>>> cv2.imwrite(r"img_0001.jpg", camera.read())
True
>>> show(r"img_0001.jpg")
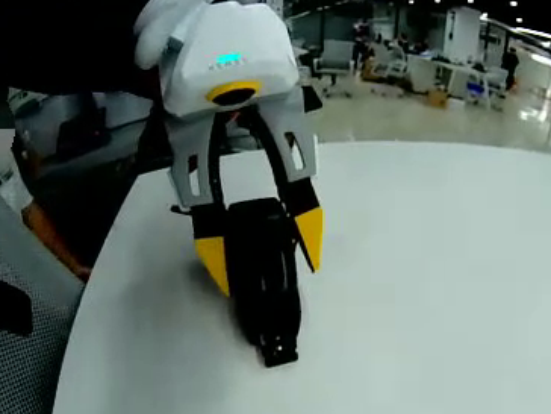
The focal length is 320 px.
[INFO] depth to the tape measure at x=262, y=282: 20.3 cm
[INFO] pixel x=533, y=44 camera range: 363.6 cm
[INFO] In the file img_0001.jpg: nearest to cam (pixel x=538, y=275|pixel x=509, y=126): pixel x=538, y=275
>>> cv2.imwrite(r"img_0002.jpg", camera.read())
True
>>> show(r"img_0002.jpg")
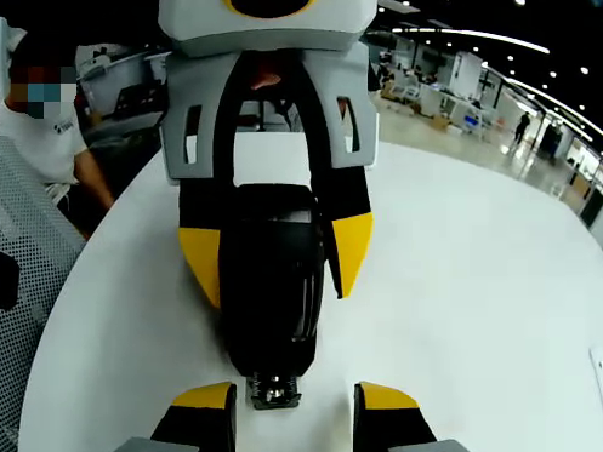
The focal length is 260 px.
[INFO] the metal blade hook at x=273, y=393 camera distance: 11.1 cm
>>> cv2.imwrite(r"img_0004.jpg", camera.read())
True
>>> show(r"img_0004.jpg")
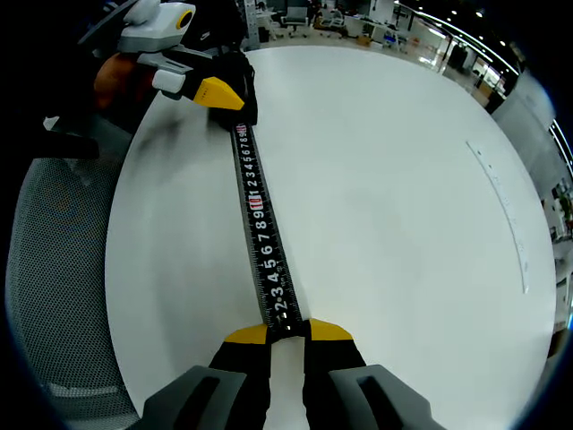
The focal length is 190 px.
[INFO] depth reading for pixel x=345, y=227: 15.0 cm
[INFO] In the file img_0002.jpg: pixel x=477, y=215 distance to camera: 30.1 cm
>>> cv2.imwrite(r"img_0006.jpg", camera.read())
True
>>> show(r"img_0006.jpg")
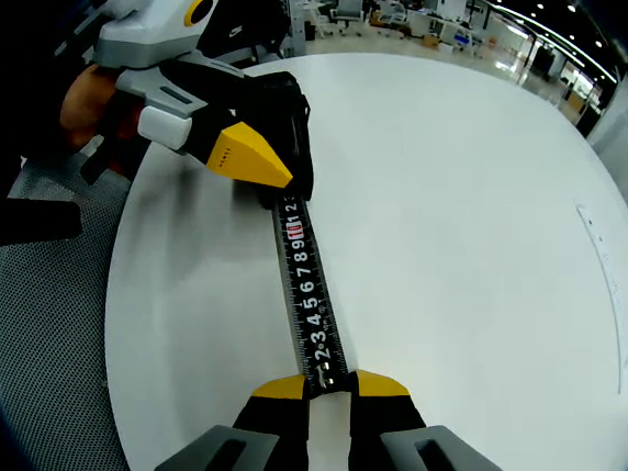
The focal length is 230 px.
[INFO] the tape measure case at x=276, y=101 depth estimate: 13.0 cm
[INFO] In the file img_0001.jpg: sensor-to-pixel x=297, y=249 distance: 31.2 cm
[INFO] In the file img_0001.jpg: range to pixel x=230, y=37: 14.1 cm
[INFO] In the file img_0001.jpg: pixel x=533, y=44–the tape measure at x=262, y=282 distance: 617.5 cm
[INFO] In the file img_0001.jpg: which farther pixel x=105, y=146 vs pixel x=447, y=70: pixel x=447, y=70
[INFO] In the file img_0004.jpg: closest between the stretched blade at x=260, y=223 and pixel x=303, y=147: the stretched blade at x=260, y=223
